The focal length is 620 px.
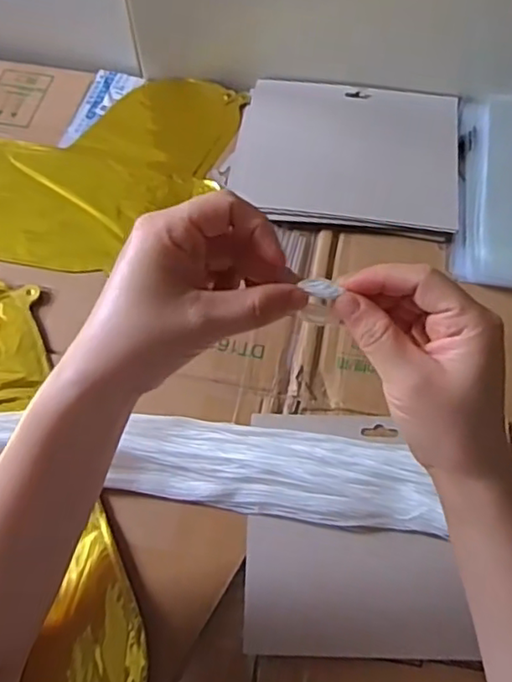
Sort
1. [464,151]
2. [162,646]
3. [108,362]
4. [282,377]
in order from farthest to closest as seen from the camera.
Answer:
1. [464,151]
2. [282,377]
3. [162,646]
4. [108,362]

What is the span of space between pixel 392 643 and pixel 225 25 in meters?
0.598

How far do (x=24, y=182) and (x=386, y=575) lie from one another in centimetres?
45.7

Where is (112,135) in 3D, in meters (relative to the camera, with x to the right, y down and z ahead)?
(-0.140, -0.201, 0.611)

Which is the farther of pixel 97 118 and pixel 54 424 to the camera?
pixel 97 118

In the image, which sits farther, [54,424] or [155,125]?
[155,125]

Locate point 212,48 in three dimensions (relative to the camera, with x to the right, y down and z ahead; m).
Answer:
(-0.046, -0.312, 0.663)

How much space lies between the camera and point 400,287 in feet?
0.919

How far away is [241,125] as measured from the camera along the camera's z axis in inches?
24.28

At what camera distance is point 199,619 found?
1.352 ft

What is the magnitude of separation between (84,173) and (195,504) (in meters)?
0.324

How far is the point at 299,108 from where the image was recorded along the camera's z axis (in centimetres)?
62.3

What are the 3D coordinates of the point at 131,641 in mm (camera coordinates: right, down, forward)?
(-82, 198, 404)

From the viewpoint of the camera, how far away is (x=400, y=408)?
284 millimetres

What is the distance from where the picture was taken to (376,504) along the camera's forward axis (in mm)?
432

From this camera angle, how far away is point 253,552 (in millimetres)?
430

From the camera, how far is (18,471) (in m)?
0.304

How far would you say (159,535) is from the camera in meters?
0.434

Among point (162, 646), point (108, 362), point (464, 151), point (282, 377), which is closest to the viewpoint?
point (108, 362)

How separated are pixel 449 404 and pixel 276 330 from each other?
0.248 meters

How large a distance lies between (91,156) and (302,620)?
44.8 centimetres

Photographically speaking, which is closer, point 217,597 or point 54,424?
point 54,424

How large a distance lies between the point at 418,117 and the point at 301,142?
4.68 inches
